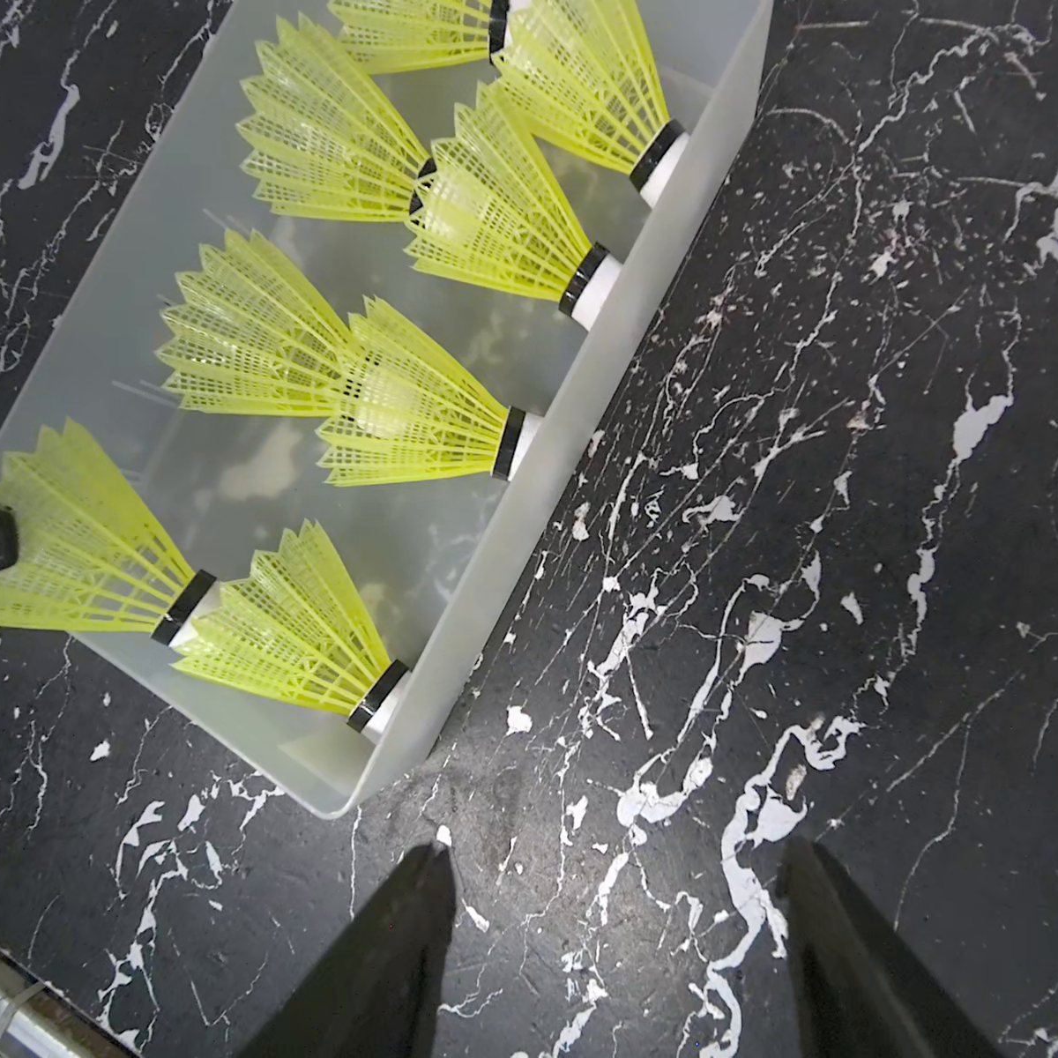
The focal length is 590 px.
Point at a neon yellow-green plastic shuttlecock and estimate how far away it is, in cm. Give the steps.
Position in the image: (286, 641)
Opposite edges: (229, 582), (368, 695)
Size in the image = √((368 − 229)² + (695 − 582)²) = 179 px
Real size ≈ 5.7 cm
Distance = focal length × real size ÷ size in the image = 590 × 5.7 ÷ 179 = 18.8 cm
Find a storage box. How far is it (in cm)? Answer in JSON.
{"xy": [434, 541], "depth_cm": 24.1}
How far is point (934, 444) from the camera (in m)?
0.224
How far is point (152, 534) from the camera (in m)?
0.194
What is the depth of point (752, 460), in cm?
23.1
